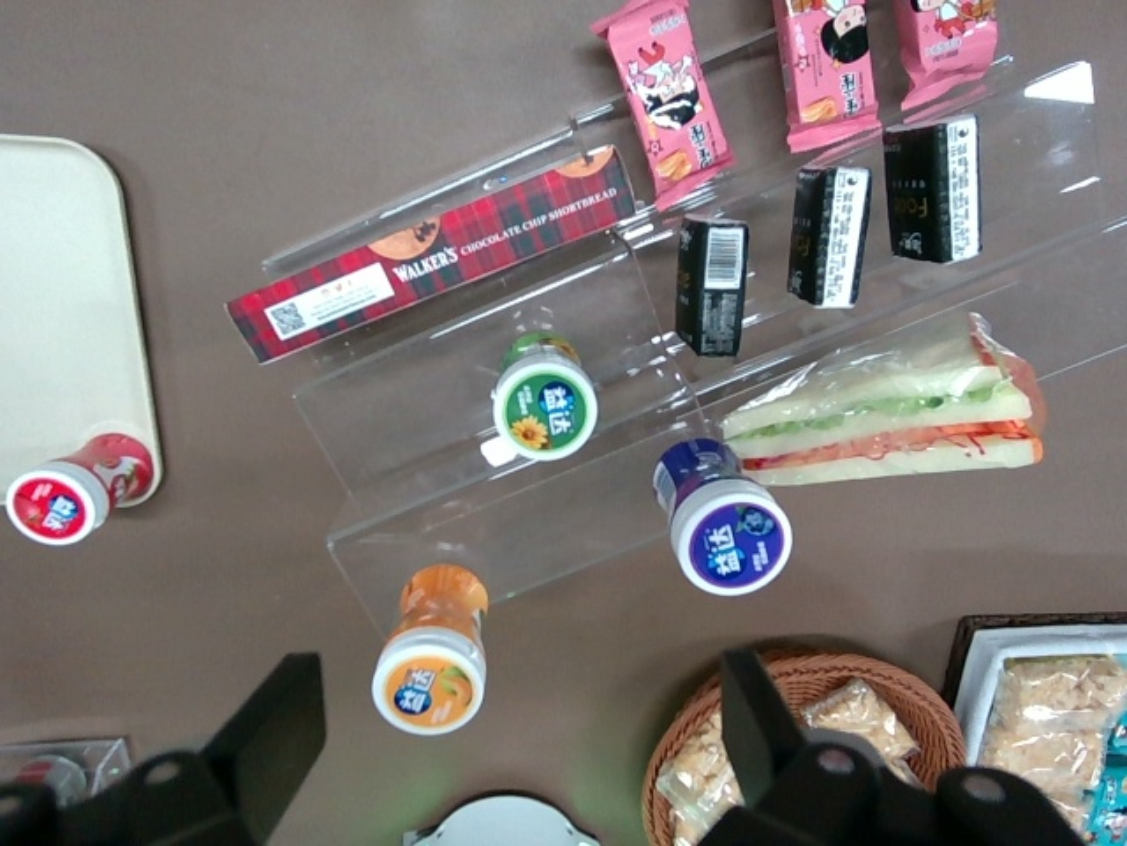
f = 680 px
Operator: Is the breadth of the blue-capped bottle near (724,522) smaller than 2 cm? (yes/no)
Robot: No.
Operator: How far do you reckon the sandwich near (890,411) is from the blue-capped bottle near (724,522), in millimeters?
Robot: About 91 mm.
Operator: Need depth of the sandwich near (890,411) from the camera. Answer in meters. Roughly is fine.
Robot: The sandwich near (890,411) sits about 0.31 m away.
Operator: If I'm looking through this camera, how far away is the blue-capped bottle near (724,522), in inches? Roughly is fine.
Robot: 12 in from the camera.
